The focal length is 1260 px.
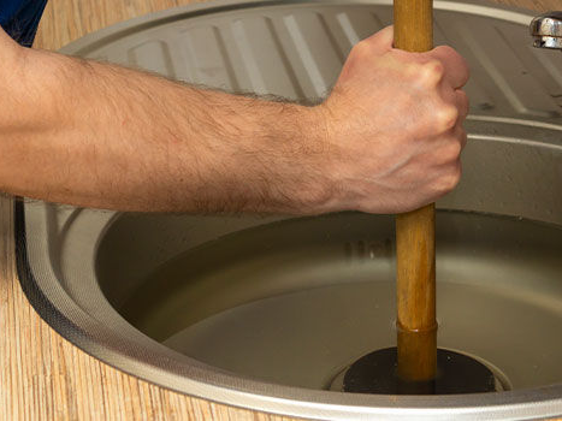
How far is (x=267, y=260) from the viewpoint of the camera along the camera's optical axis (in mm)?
1330

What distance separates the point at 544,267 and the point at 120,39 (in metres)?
0.55

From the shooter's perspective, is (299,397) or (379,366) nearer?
(299,397)

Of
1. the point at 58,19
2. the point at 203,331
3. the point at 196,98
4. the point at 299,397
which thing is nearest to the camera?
the point at 299,397

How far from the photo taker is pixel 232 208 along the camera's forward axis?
1.01m

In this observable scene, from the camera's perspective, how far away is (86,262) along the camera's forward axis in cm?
107

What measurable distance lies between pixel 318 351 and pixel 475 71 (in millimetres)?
373

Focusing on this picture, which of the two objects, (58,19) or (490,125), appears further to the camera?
(58,19)

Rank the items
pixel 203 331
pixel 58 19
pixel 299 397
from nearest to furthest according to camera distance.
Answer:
pixel 299 397, pixel 203 331, pixel 58 19

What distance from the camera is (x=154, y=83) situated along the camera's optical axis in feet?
3.18

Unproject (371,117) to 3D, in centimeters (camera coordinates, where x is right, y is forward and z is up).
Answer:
(7, 98, 7)

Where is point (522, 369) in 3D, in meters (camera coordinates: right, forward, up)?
(0.22, 1.14, -0.15)

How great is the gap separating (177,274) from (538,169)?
0.38m

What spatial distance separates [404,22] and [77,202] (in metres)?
0.29

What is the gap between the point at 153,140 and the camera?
941 mm

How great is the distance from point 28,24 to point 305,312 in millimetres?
385

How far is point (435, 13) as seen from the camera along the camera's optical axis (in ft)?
4.89

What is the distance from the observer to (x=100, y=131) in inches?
36.1

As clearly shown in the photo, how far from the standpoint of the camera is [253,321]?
125 cm

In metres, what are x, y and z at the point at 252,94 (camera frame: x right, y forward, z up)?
(-0.02, 1.05, 0.10)

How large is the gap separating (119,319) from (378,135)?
0.80 ft

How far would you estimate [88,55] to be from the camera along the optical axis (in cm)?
142

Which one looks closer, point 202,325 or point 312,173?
point 312,173
